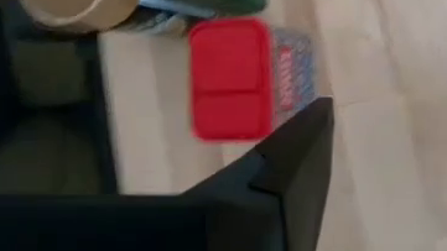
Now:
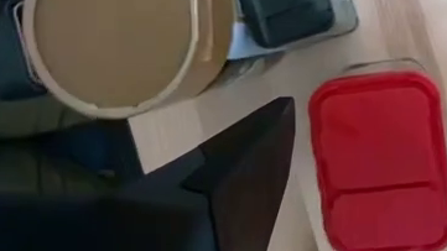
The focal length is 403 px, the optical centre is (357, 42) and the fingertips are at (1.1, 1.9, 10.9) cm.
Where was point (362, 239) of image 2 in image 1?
[211, 126]
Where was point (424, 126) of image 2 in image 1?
[254, 53]
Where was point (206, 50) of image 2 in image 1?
out of view
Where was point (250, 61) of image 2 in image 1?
[164, 14]
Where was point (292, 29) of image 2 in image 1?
out of view
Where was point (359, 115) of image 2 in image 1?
[216, 43]
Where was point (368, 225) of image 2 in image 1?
[216, 117]
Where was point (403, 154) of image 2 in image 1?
[241, 70]
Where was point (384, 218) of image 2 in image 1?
[226, 113]
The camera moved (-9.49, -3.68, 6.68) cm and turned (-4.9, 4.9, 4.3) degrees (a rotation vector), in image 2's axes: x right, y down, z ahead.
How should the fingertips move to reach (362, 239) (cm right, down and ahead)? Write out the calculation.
In image 1: (211, 126)
Lens distortion: small
Corrected for the turn = (211, 126) rotated by (4.9, -4.9, -4.3) degrees = (179, 105)
Shift in x = 179 − 362 = -183 px
Pixels from centre = 179 − 357 = -178 px
Depth = (focal length × move right − pixels from centre × move ahead) / shift = (403 × (-9.49) − (-178) × 6.68) / (-183) = (-3824.47 − (-1189.04)) / (-183) = -2635.43 / (-183) = 14.4 cm
Right of the camera = (x − centre x) × depth / focal length = (362 − 357) × 14.4 / 403 = 0.2 cm
Down from the camera = (y − centre y) × depth / focal length = (239 − 42) × 14.4 / 403 = 7.0 cm
Offset = (right, down, depth) − fingertips = (0.2, 7.0, 14.4) − (1.1, 1.9, 10.9) = (-0.9, 5.1, 3.5) cm
Is that point where the fingertips would close? no
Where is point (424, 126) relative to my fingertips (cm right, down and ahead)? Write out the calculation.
In image 1: (254, 53)
Lens distortion: small
Corrected for the turn = (254, 53) rotated by (4.9, -4.9, -4.3) degrees = (216, 28)
Shift in x = 216 − 424 = -208 px
Pixels from centre = 216 − 357 = -141 px
Depth = (focal length × move right − pixels from centre × move ahead) / shift = (403 × (-9.49) − (-141) × 6.68) / (-208) = (-3824.47 − (-941.88)) / (-208) = -2882.59 / (-208) = 13.9 cm
Right of the camera = (x − centre x) × depth / focal length = (424 − 357) × 13.9 / 403 = 2.3 cm
Down from the camera = (y − centre y) × depth / focal length = (126 − 42) × 13.9 / 403 = 2.9 cm
Offset = (right, down, depth) − fingertips = (2.3, 2.9, 13.9) − (1.1, 1.9, 10.9) = (1.2, 1.0, 3.0) cm
Is that point where the fingertips would close? no
